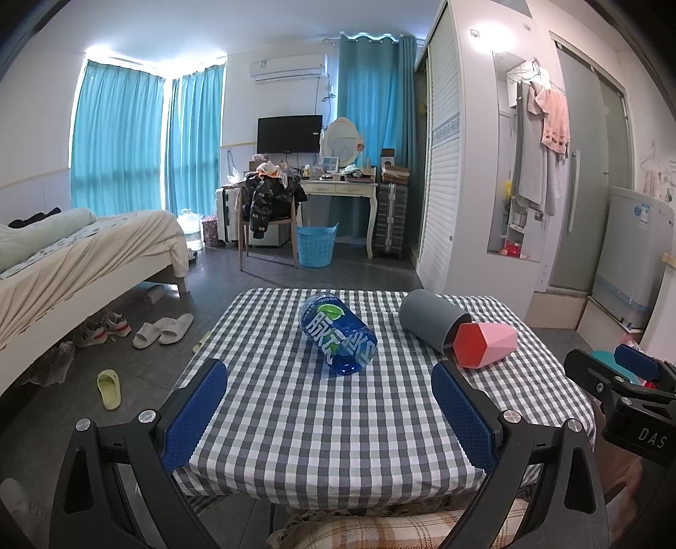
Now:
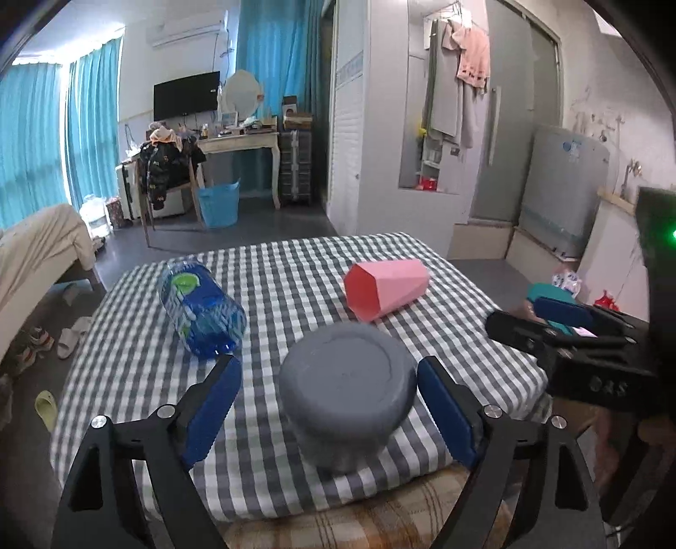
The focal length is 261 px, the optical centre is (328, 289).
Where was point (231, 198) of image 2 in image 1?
[328, 241]
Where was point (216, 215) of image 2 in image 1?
[310, 254]
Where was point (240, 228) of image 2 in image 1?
[331, 271]
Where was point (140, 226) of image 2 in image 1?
[234, 249]
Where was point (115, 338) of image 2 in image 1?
[246, 343]
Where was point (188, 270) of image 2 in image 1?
[331, 302]
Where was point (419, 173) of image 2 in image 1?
[505, 237]
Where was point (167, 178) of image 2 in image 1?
[270, 210]
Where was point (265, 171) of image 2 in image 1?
[359, 220]
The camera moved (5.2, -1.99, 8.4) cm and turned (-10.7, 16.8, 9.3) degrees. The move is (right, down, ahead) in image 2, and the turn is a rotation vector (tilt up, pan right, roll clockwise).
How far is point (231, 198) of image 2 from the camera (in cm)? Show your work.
Match in image 1: (328, 241)
Lens distortion: too large to triangulate
Estimated depth ~ 182.2 cm
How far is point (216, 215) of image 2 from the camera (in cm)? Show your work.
Match in image 1: (310, 254)
Lens distortion: too large to triangulate
Estimated depth ~ 181.9 cm
